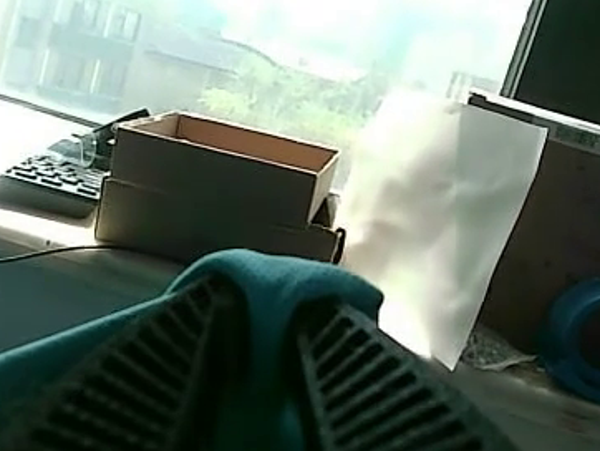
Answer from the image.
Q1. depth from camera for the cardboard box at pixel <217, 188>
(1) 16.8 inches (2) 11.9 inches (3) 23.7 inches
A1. (3)

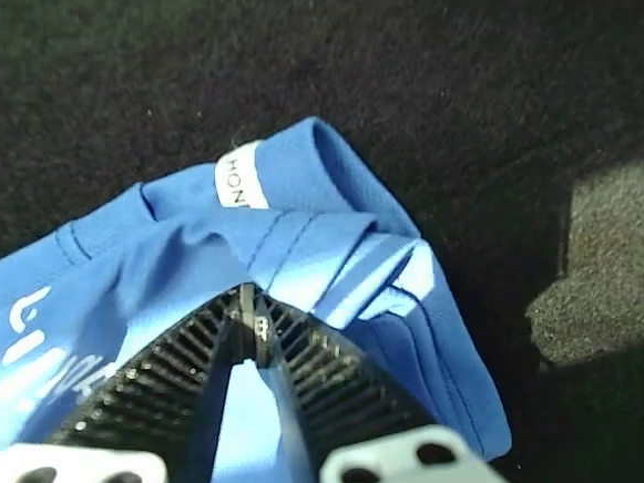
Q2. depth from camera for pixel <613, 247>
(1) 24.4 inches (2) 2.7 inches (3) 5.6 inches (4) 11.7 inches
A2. (3)

